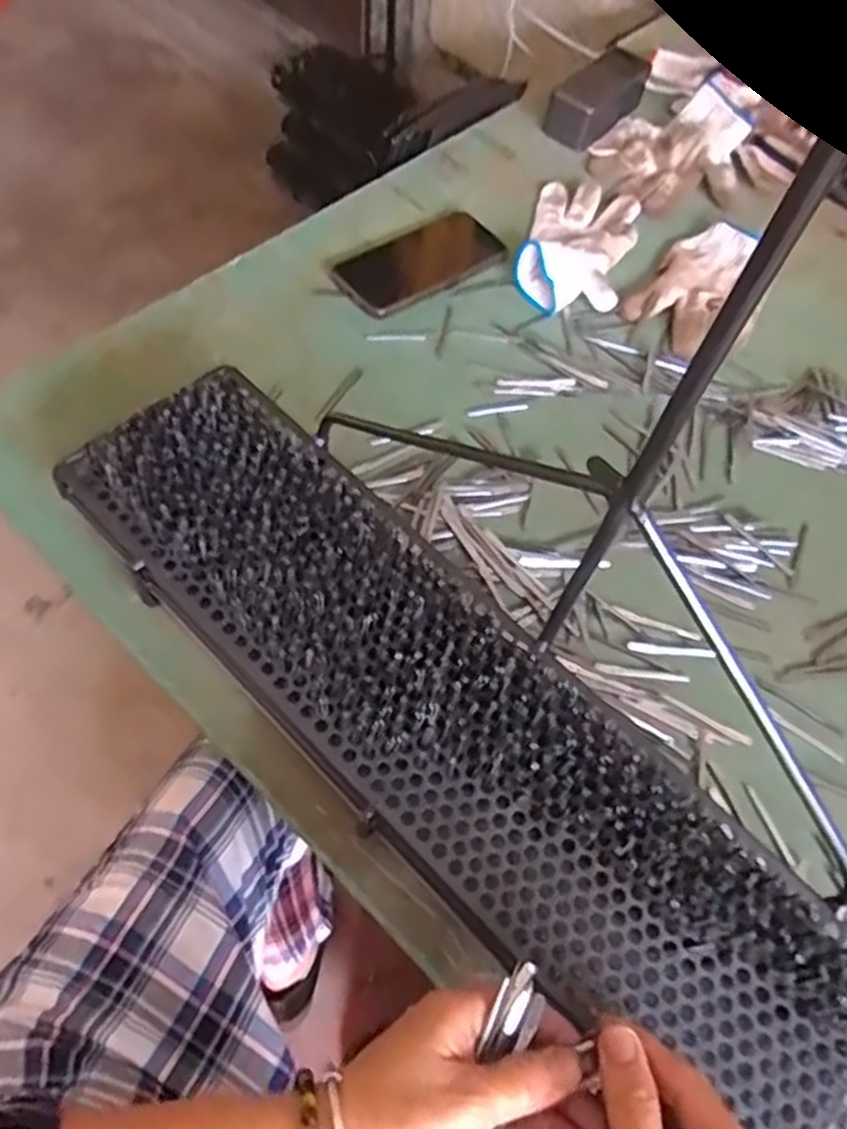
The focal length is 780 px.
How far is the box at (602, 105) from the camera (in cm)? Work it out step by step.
Opposite edges: (549, 136), (644, 59)
True span parallel to the image plane ≈ 13.3 cm
Span in pixels = √((644 − 549)² + (136 − 59)²) = 122 px
Distance = focal length × true span / span in pixels = 780 × 13.3 / 122 = 85.0 cm
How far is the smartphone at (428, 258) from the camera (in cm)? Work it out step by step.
Opposite edges: (347, 296), (490, 233)
True span parallel to the image plane ≈ 14.5 cm
Span in pixels = √((490 − 347)² + (296 − 233)²) = 156 px
Distance = focal length × true span / span in pixels = 780 × 14.5 / 156 = 72.5 cm
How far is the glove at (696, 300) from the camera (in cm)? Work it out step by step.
Opposite edges: (749, 234), (675, 356)
True span parallel to the image plane ≈ 13.5 cm
Span in pixels = √((749 − 675)² + (356 − 234)²) = 143 px
Distance = focal length × true span / span in pixels = 780 × 13.5 / 143 = 73.6 cm
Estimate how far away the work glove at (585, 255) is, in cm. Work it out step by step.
Opposite edges: (552, 181), (551, 315)
True span parallel to the image plane ≈ 13.0 cm
Span in pixels = √((552 − 551)² + (315 − 181)²) = 134 px
Distance = focal length × true span / span in pixels = 780 × 13.0 / 134 = 75.7 cm
